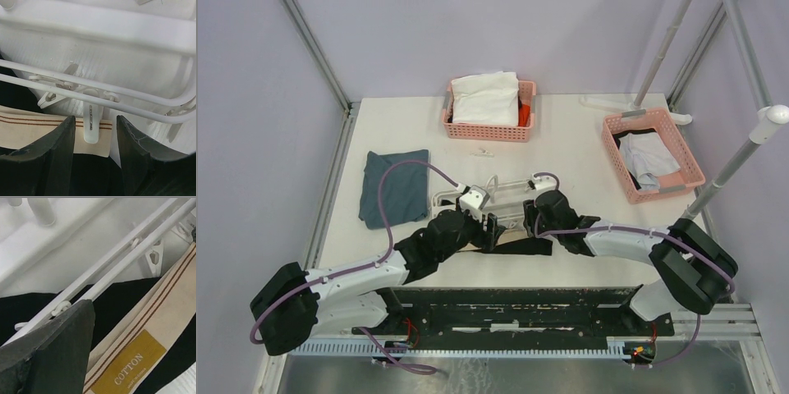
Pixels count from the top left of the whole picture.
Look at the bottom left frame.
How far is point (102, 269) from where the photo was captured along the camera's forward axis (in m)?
0.250

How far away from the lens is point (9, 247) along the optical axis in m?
0.241

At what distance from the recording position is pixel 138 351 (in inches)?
9.14

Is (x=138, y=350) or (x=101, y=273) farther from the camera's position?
(x=101, y=273)

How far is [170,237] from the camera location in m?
0.276

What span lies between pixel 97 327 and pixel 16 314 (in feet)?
0.203

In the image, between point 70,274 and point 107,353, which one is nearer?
point 107,353

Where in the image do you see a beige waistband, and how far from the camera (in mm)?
[171, 302], 240 mm

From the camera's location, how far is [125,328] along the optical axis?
0.236 m

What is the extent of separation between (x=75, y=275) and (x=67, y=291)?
0.125 ft

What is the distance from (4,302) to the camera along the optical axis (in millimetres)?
262

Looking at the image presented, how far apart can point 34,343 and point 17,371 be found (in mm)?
20

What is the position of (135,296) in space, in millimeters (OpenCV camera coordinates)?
(31, 0, 259)

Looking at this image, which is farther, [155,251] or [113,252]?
[155,251]

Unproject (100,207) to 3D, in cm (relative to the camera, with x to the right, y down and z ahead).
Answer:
(0.3, -7.3, 26.2)

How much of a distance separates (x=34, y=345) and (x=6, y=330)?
0.167 meters

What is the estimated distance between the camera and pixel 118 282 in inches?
10.55

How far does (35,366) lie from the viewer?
0.286ft
